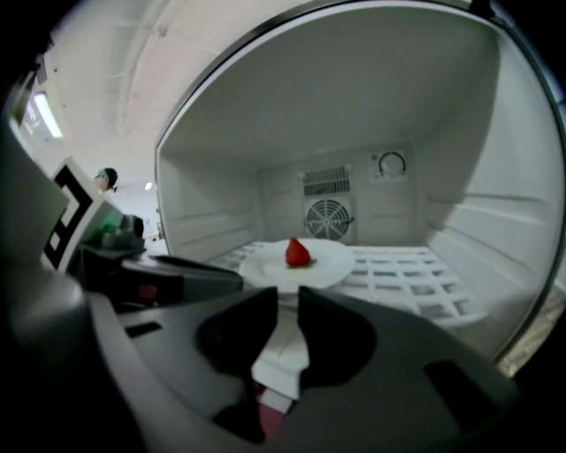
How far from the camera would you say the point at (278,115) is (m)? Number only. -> 0.121
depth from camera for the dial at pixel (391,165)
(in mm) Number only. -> 178
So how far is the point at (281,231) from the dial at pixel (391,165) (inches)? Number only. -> 10.1
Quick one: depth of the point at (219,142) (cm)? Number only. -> 16.1
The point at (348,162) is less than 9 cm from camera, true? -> Nope.
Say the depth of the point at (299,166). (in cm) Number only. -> 25.9
